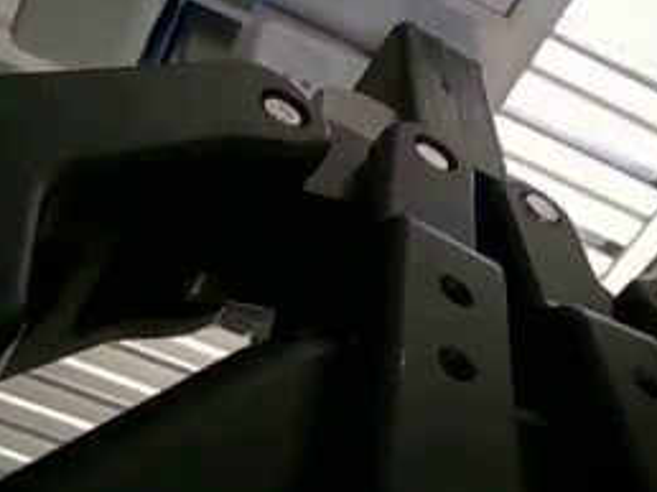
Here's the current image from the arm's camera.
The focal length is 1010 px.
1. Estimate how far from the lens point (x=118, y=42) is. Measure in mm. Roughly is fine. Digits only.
231
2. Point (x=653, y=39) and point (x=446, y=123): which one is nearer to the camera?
point (x=446, y=123)
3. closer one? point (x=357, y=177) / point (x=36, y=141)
point (x=36, y=141)
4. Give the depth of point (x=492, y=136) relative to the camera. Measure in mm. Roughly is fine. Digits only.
140
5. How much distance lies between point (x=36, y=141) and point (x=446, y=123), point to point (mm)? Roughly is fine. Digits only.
65
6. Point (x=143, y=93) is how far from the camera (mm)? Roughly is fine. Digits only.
100
